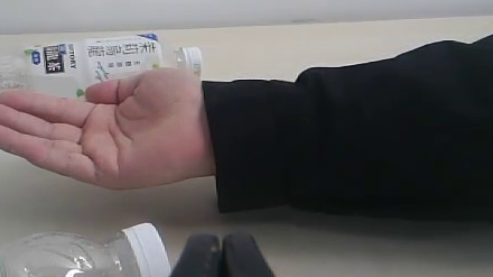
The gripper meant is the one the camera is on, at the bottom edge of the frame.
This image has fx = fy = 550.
<question>how far sideways is the white-blue bottle at (85, 58) from the tool tip
Reply in plain English.</question>
<answer>Relative to the jaws, the side-to-side position of the white-blue bottle at (85, 58) is 114mm left.</answer>
<question>depth from camera for the white-blue bottle at (85, 58)
Reply in plain English.</question>
<answer>Looking through the camera, the white-blue bottle at (85, 58) is about 489mm away.</answer>
